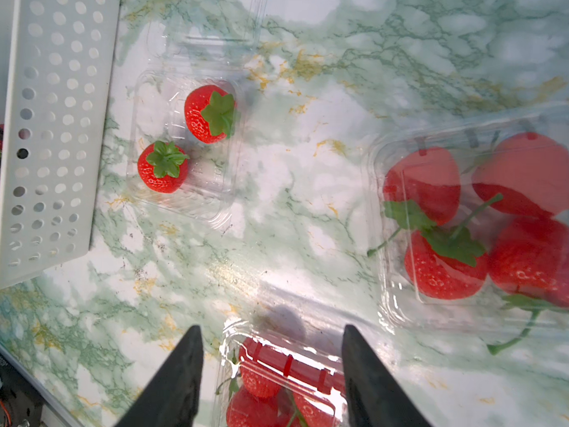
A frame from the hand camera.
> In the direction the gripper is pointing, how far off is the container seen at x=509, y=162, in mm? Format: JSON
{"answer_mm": 63}
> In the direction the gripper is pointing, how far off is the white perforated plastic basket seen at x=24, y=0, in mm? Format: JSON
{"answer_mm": 159}
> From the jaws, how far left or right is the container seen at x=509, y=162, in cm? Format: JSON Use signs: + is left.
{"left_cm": -11.8}
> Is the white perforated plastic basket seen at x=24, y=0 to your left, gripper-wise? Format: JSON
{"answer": true}
